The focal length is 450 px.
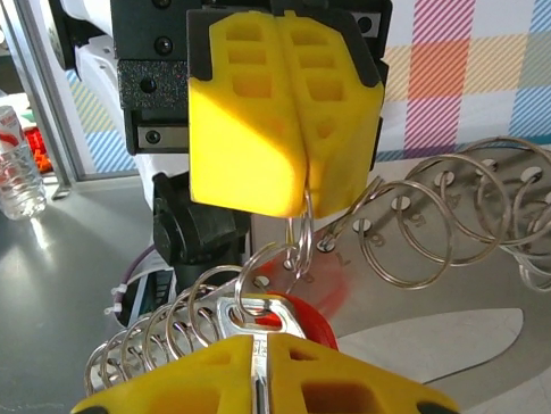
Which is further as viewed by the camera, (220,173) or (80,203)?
(80,203)

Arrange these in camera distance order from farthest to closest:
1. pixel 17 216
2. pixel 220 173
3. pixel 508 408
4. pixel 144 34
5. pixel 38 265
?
pixel 17 216 > pixel 38 265 > pixel 508 408 > pixel 144 34 > pixel 220 173

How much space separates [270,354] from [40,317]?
0.47m

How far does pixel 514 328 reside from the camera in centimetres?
42.1

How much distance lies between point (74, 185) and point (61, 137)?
8.3 cm

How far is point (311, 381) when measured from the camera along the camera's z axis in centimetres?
7.3

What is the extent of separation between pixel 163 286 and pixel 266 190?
17.06 inches

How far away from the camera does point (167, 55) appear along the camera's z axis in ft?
0.49

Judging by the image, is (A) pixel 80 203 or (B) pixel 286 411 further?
(A) pixel 80 203

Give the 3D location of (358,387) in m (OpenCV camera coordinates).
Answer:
(0.013, 0.028, 0.072)

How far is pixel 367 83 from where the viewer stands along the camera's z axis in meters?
0.11

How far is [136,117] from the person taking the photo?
16.3 centimetres

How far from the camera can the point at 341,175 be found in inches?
3.99

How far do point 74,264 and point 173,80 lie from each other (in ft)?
1.50

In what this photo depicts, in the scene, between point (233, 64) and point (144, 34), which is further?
point (144, 34)

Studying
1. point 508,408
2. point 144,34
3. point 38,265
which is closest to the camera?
point 144,34

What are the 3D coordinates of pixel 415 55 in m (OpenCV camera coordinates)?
(0.210, -0.229, 0.674)

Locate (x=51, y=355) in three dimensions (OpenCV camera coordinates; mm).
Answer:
(-218, 144, 427)

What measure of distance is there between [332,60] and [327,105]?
0.02 m

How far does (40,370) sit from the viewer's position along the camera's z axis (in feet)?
1.35

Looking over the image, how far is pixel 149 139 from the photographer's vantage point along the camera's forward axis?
170 millimetres

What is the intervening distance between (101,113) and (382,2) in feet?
1.99

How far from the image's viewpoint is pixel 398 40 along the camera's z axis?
0.66 metres
